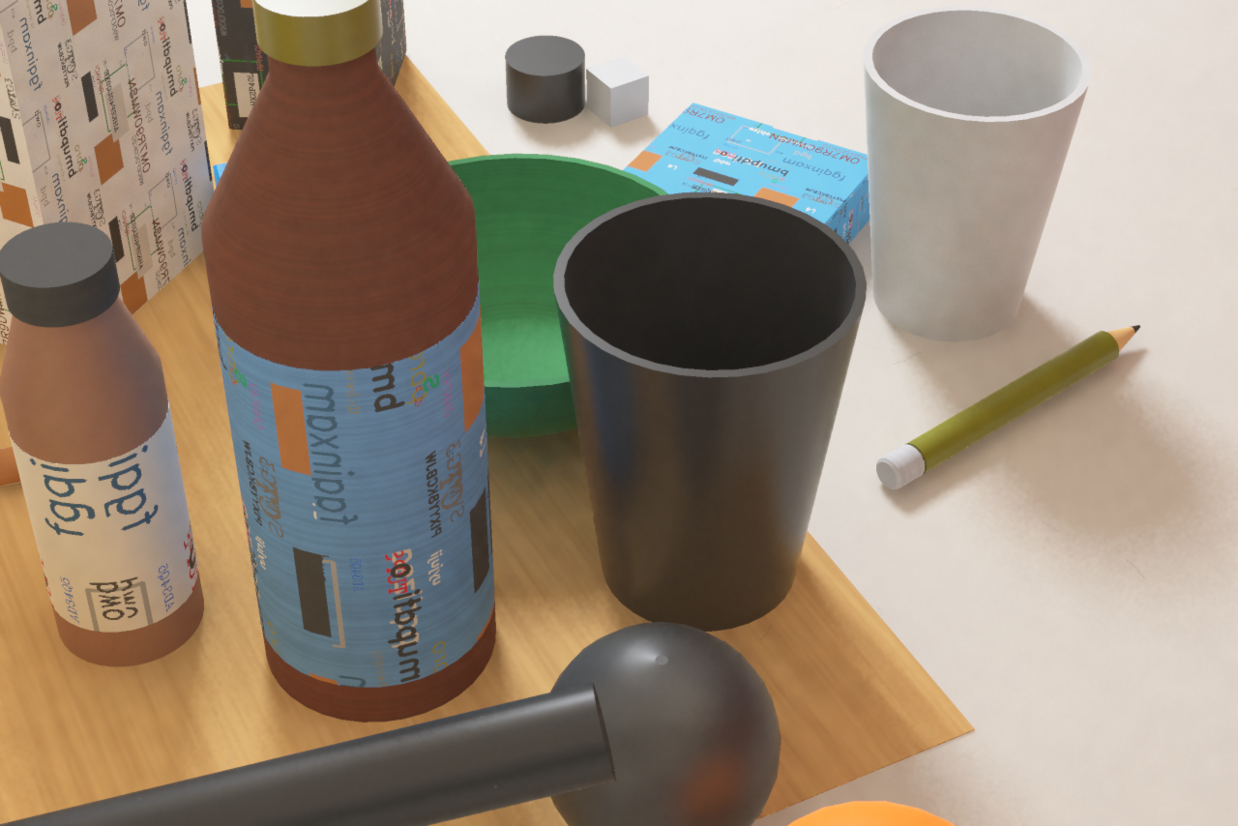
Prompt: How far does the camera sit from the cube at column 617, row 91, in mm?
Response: 838mm.

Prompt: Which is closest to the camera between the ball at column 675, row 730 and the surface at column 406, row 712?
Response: The ball at column 675, row 730.

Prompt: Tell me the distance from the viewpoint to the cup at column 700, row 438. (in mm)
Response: 563mm.

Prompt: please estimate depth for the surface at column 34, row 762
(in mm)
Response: 586mm.

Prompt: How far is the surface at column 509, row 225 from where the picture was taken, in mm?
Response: 749mm.

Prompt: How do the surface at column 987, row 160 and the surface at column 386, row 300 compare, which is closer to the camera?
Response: The surface at column 386, row 300.

